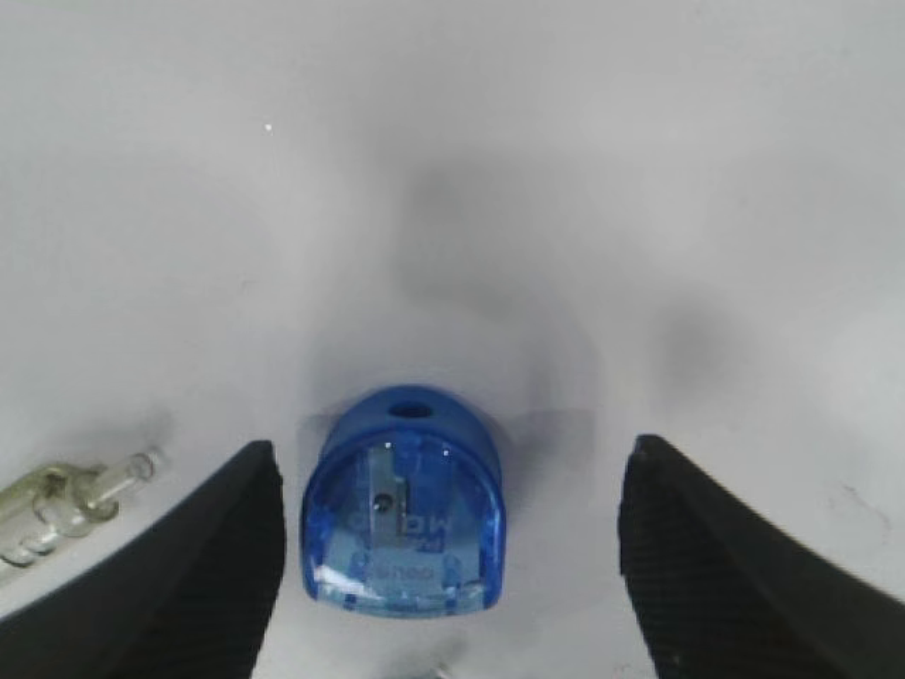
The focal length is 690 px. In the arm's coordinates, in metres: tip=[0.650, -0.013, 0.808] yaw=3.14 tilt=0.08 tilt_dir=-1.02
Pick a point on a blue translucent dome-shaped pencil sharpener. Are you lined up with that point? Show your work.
Blue translucent dome-shaped pencil sharpener: pixel (403, 515)
Going straight down, the gripper lands at: (448, 458)
Error right in the image ≈ -0.008 m
Error up in the image ≈ -0.009 m
Image right, in the arm's axes = (cos(yaw), sin(yaw)) = (cos(3.14), sin(3.14)) = (-1.000, 0.002)
Image up, in the arm's axes = (-sin(yaw), cos(yaw)) = (-0.002, -1.000)
Move = error right × image right + error up × image up = -0.008 × (-1.000, 0.002) + (-0.009) × (-0.002, -1.000) = (0.008, 0.009) m
Goal = tip + move = (0.650, -0.013) + (0.008, 0.009) = (0.658, -0.004) m
Length of the move = √(0.008² + 0.009²) = 0.012 m
Lined up (within 0.02 m)? 0.012 < 0.02, so yes
